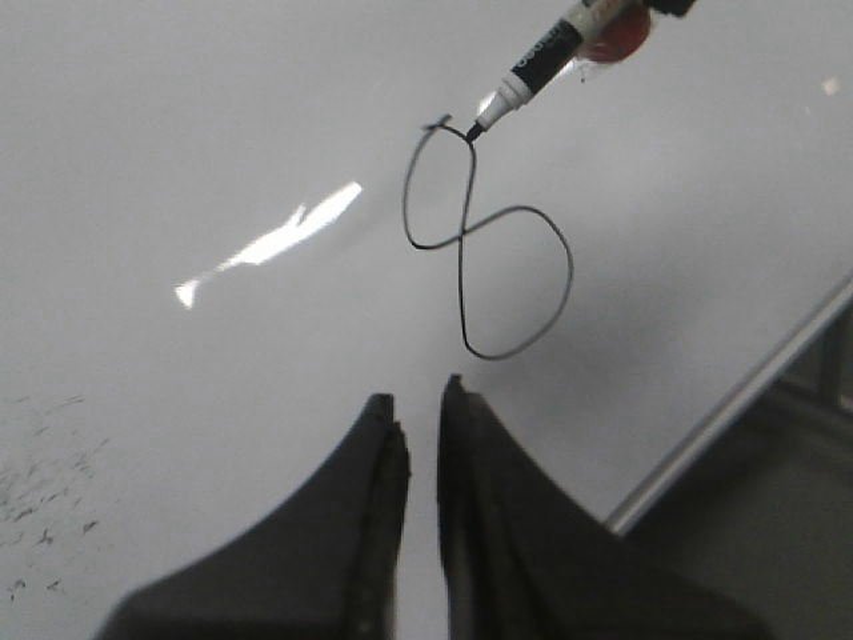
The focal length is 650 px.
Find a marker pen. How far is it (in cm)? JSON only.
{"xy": [581, 26], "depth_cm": 25.7}
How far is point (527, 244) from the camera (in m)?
0.45
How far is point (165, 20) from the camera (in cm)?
37.4
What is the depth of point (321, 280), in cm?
39.5
